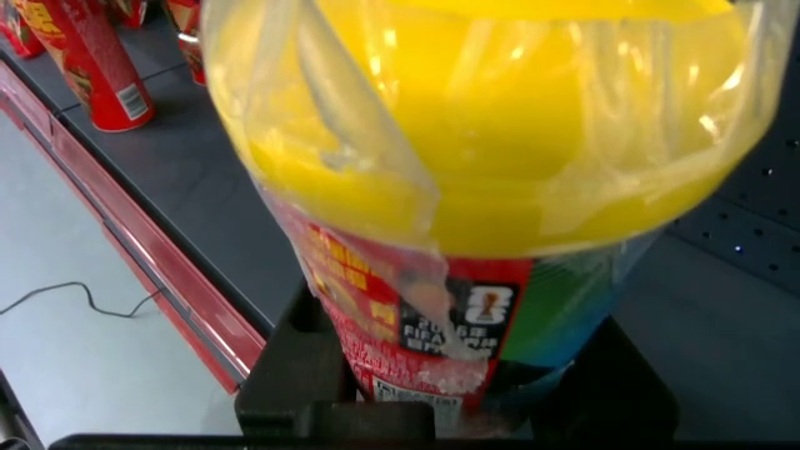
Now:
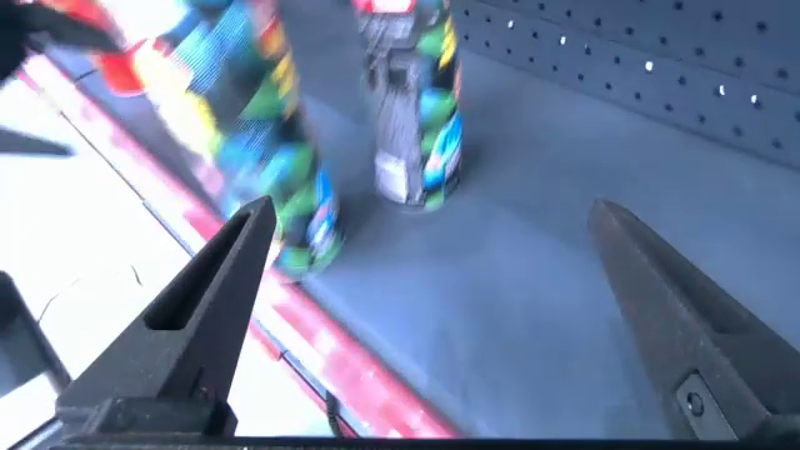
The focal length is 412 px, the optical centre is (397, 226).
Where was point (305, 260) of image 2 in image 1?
moved
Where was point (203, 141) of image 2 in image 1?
moved
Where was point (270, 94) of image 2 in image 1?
moved
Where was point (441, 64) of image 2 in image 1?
moved
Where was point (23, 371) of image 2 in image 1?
out of view
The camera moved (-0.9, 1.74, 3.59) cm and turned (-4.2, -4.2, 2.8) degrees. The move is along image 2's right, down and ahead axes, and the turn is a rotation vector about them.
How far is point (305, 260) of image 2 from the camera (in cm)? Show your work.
Match in image 1: it moved, so can't triangulate
Depth by eye ≈ 25.1 cm
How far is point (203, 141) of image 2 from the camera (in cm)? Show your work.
Match in image 1: it moved, so can't triangulate
Depth by eye ≈ 17.4 cm
